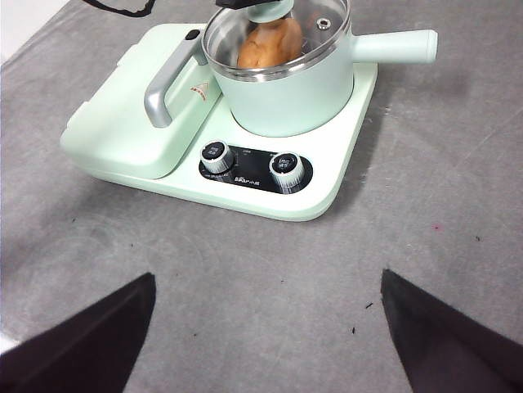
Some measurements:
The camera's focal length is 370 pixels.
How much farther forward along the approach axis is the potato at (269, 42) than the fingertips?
approx. 30.3 centimeters
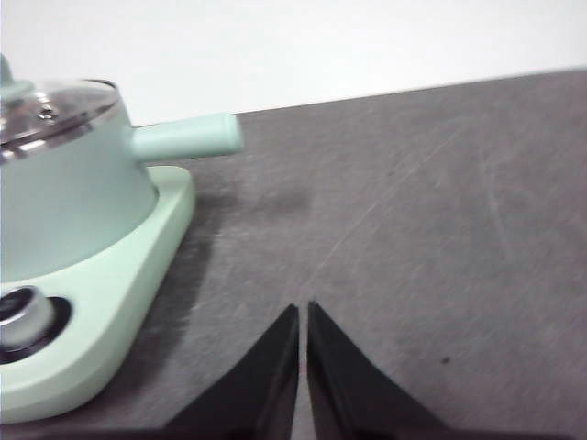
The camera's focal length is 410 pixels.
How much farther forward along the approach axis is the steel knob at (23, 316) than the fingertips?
approx. 8.5 centimeters
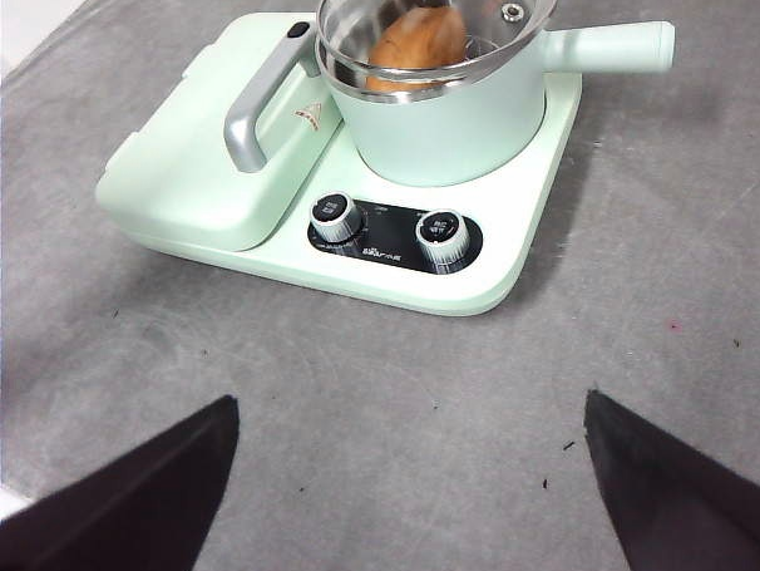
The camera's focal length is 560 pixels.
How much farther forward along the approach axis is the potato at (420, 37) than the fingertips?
approx. 30.4 centimeters
